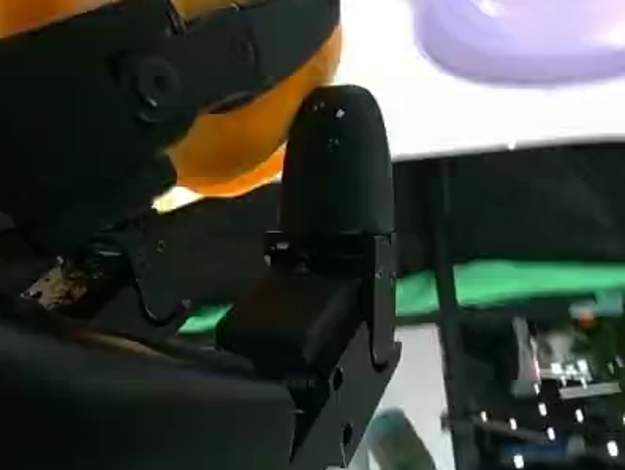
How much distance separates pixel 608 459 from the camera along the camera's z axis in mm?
4890

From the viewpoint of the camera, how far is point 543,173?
781 mm

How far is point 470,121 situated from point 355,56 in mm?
158

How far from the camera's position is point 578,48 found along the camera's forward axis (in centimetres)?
30.0

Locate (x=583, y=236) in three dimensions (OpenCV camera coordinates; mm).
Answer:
(346, 2, 798)

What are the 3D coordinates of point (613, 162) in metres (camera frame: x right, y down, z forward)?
(0.387, -0.094, 0.801)

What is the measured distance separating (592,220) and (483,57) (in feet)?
1.937

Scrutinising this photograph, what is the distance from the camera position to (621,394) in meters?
4.200

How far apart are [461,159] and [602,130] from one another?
26.0cm

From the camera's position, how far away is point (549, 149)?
78.1 centimetres

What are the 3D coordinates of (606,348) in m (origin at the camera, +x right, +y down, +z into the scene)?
(1.971, 0.765, 4.166)

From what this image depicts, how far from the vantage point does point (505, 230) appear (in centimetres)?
77.3

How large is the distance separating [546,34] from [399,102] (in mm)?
111

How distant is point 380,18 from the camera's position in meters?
0.277

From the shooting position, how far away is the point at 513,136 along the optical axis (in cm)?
49.4

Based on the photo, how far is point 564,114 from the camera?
45.6cm

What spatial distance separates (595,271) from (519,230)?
138mm
